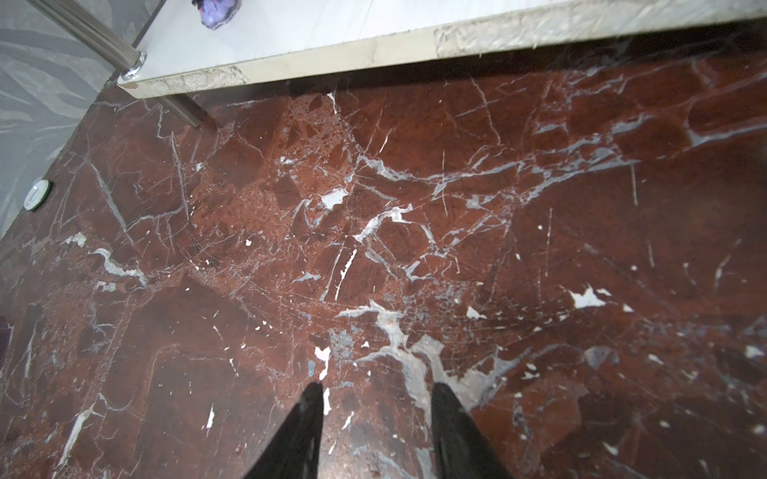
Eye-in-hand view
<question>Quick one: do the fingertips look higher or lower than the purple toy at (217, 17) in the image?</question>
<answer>lower</answer>
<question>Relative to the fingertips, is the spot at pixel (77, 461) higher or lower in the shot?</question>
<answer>lower</answer>
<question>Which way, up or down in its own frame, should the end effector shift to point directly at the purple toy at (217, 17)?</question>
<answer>up</answer>
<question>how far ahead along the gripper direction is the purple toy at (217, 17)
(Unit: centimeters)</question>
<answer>about 19.3 cm</answer>
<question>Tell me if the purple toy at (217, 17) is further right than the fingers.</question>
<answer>no</answer>
